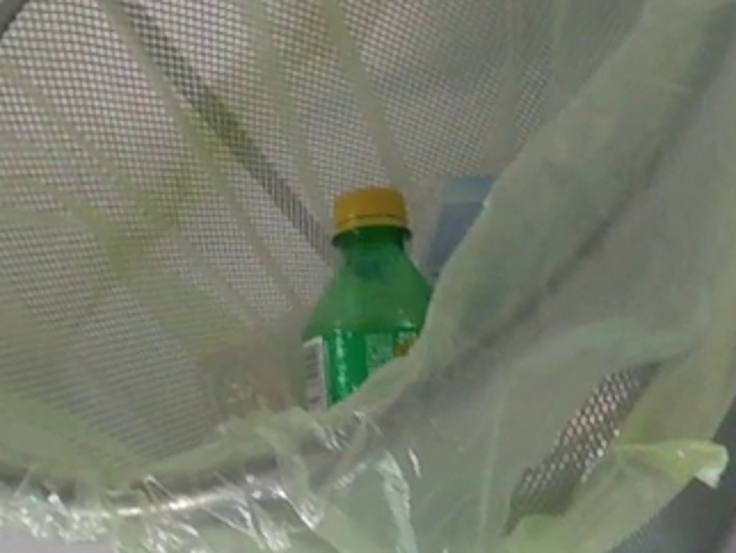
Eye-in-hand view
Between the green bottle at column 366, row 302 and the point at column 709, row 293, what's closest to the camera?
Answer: point at column 709, row 293
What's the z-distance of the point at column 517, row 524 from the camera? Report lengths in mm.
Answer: 228
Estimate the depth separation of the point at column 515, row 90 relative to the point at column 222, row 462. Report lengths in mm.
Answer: 231
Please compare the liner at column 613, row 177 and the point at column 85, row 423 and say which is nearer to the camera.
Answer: liner at column 613, row 177
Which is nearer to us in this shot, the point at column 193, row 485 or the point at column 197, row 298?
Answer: point at column 193, row 485
